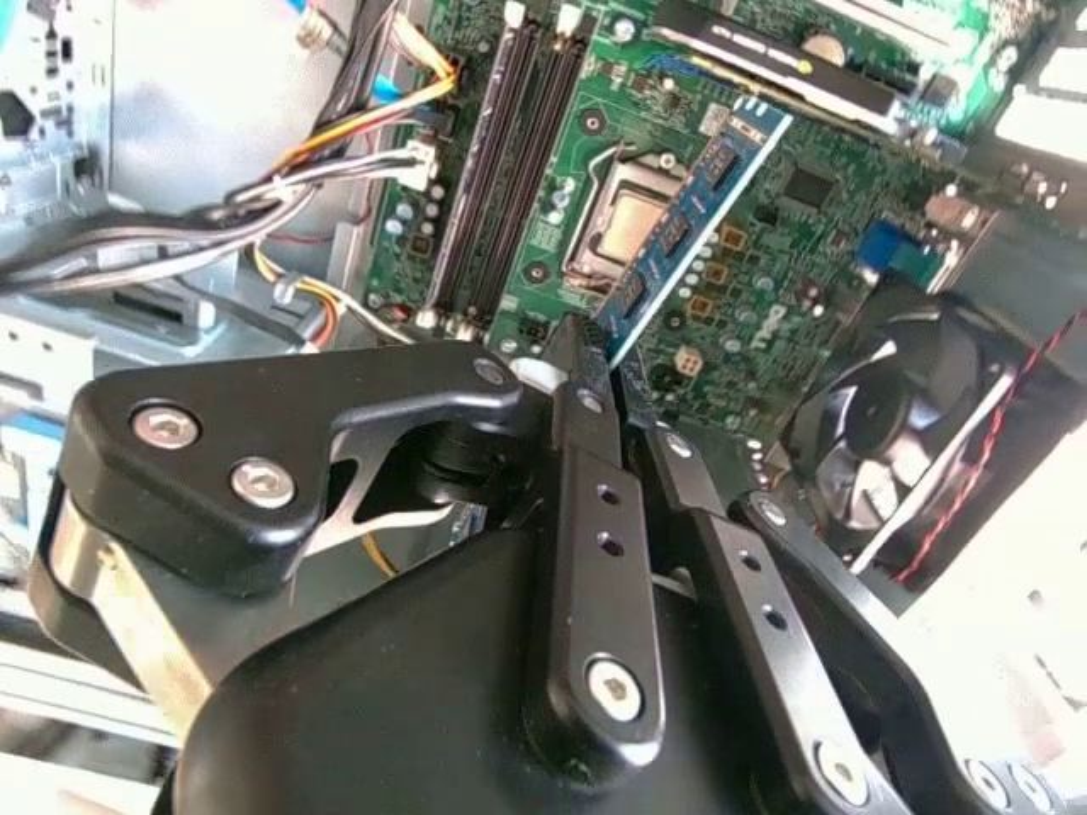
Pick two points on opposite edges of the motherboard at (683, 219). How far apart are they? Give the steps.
Physical size ~ 27.5 cm
Endpoints: (376, 219), (984, 219)
Size in pixels = 984 - 376 = 608 px
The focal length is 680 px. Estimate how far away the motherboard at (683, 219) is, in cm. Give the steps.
Depth = focal length * physical size / size in pixels = 680 * 27.5 / 608 = 30.8 cm
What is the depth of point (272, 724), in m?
0.056
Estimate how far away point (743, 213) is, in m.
0.320
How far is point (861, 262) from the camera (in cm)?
32.6
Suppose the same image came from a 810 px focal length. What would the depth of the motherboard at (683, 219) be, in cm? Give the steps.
Depth = focal length * physical size / size in pixels = 810 * 27.5 / 608 = 36.6 cm
